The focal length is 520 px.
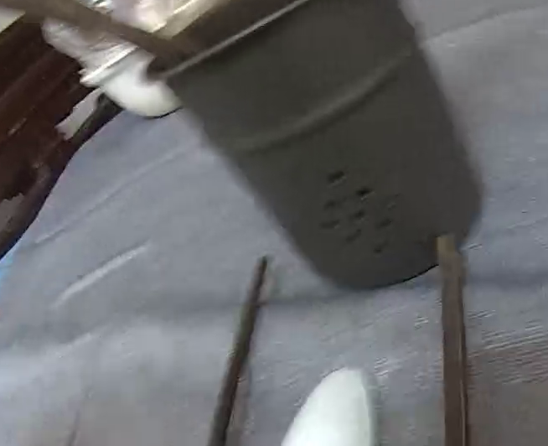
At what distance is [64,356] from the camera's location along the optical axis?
0.273m

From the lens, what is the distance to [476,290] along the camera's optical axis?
0.489ft

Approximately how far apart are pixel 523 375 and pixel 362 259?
2.50 inches

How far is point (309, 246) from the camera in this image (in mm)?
171

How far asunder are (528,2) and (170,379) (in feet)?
0.984

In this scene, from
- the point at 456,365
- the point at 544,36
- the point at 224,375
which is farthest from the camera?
the point at 544,36

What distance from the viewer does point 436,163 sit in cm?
15.3

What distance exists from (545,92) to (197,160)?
22.1 cm

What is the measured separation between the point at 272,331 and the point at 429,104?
0.317 feet

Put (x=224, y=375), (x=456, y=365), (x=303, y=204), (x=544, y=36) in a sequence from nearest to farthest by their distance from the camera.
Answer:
(x=456, y=365) < (x=303, y=204) < (x=224, y=375) < (x=544, y=36)

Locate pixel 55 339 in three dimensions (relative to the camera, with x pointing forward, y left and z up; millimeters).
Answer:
(296, 137, -63)

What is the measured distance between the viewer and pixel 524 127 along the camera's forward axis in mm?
195

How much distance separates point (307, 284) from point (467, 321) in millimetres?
67

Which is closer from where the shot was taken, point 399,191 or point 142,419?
point 399,191

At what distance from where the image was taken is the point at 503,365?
0.126 metres

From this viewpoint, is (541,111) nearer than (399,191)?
No

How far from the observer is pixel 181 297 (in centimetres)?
23.9

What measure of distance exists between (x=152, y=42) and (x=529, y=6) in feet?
0.805

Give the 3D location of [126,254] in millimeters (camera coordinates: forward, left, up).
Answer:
(310, 91, -15)

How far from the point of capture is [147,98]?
1.533 feet

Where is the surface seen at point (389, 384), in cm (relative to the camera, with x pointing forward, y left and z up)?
(14.2, -3.3, -4.6)

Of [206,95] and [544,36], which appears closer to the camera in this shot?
[206,95]

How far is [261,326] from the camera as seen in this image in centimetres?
19.2
